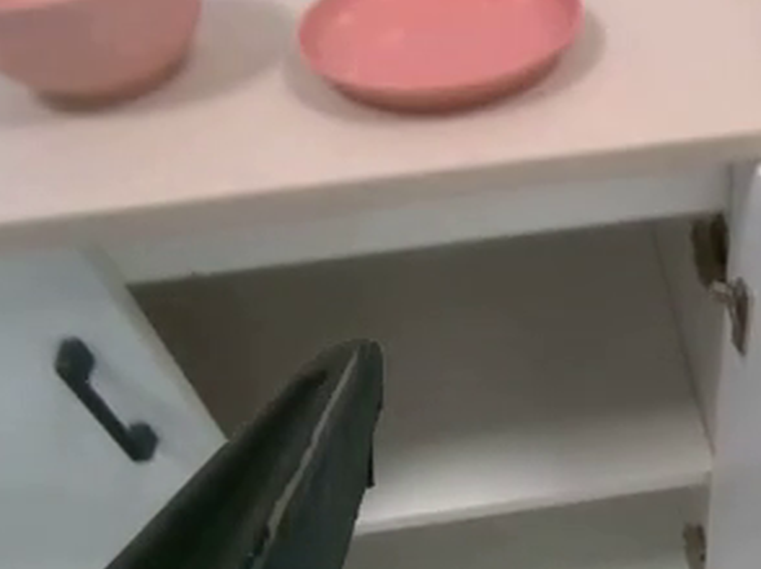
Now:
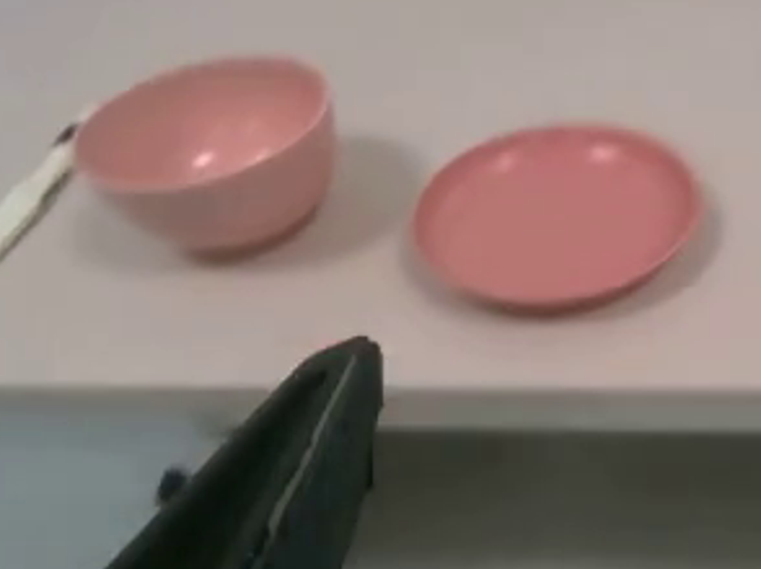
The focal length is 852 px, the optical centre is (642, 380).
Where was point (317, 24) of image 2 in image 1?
out of view
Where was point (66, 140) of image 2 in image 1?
out of view
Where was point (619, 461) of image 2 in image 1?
[515, 339]
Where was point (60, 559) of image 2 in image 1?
out of view
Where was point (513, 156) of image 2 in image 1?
out of view
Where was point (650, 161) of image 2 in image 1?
out of view
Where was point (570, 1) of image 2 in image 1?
out of view
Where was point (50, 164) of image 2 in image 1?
out of view
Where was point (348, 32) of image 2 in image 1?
out of view
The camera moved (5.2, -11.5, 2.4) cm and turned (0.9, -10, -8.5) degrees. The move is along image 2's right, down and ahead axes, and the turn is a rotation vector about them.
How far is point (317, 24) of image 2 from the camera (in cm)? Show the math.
In image 1: out of view, so can't triangulate
Estimated depth ≈ 73.7 cm
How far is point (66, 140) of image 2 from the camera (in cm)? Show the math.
In image 1: out of view, so can't triangulate
Estimated depth ≈ 59.4 cm
